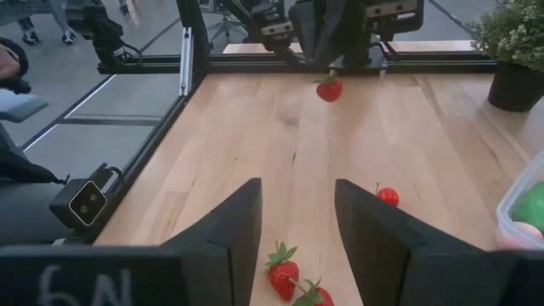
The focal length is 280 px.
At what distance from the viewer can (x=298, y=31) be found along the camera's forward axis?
0.301 metres

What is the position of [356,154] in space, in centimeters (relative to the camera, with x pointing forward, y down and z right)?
(42.7, 0.3, 13.2)

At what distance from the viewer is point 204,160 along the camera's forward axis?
0.442m

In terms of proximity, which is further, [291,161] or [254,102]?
[254,102]

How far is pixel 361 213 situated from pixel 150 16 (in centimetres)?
447.9

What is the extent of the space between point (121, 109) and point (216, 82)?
196.7 centimetres

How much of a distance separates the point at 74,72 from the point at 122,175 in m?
3.284

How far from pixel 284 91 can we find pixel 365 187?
0.982 ft

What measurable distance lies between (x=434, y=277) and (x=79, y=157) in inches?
85.81

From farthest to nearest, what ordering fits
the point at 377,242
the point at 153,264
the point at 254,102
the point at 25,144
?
the point at 25,144 → the point at 254,102 → the point at 377,242 → the point at 153,264

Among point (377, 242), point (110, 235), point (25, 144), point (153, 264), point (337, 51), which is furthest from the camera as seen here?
point (25, 144)

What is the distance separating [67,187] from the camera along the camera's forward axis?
0.333 meters

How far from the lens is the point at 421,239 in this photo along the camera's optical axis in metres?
0.063

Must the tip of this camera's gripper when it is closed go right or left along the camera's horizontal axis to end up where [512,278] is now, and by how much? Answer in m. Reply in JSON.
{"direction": "right", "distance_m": 0.023}

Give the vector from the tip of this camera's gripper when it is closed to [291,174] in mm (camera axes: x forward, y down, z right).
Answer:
(294, 14, 20)

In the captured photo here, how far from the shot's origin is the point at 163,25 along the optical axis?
135.53 inches

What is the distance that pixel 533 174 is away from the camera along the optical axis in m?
0.312

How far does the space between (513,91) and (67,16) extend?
2.942 ft

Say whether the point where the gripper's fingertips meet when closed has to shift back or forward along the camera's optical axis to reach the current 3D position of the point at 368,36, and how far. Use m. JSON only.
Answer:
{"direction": "forward", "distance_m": 0.180}

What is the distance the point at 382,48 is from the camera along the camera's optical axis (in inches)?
25.34

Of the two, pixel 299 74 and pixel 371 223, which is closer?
pixel 371 223

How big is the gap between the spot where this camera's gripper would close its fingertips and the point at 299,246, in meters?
0.227

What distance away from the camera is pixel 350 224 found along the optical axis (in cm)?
9.0

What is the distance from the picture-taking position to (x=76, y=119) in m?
2.199

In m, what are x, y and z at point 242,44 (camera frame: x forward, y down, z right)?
(0.783, -0.306, -0.080)

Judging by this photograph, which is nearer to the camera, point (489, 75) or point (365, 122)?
point (365, 122)

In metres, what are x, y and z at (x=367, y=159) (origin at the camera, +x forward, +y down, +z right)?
(0.415, 0.010, 0.146)
